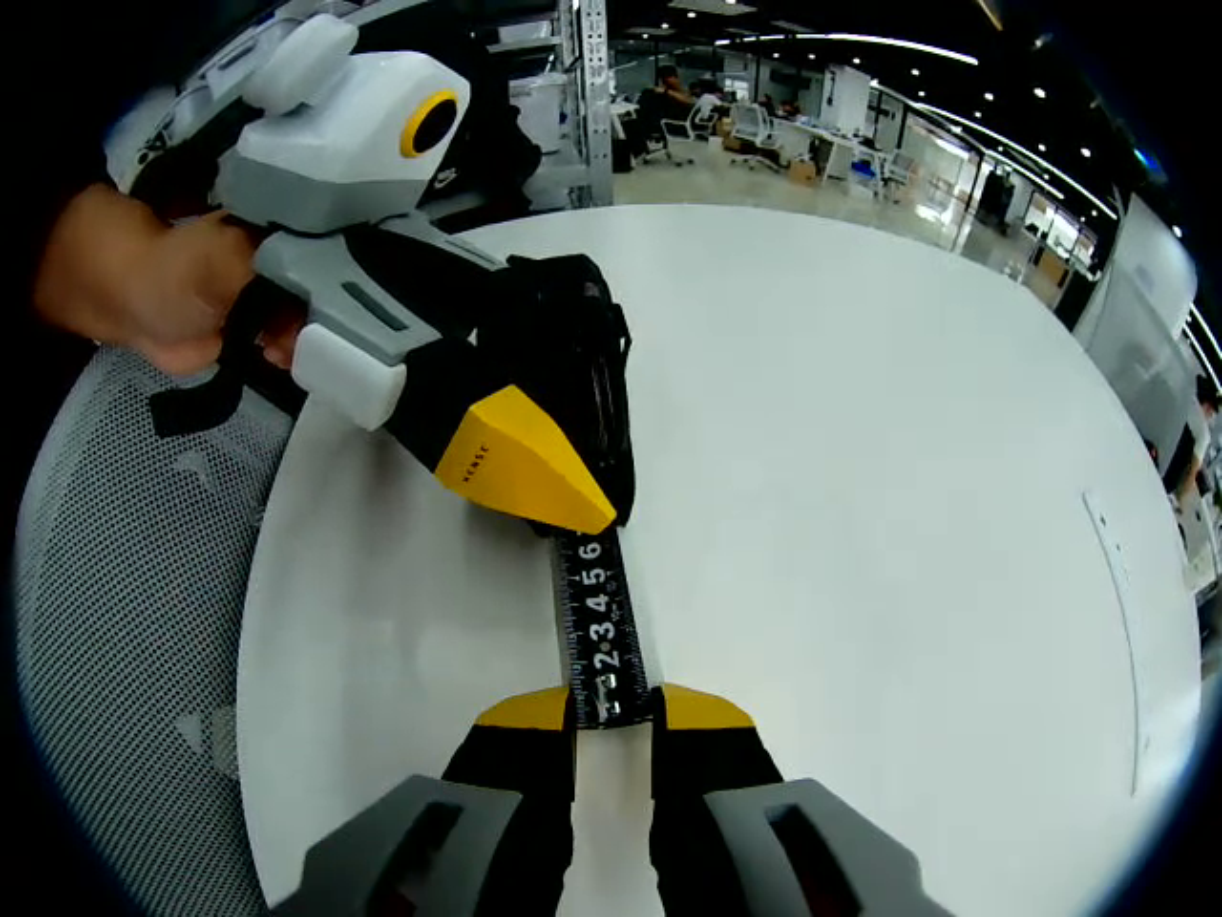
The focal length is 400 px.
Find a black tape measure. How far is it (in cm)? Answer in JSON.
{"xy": [608, 686], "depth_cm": 10.5}
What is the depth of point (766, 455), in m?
0.172
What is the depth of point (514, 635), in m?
0.137
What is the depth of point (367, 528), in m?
0.162
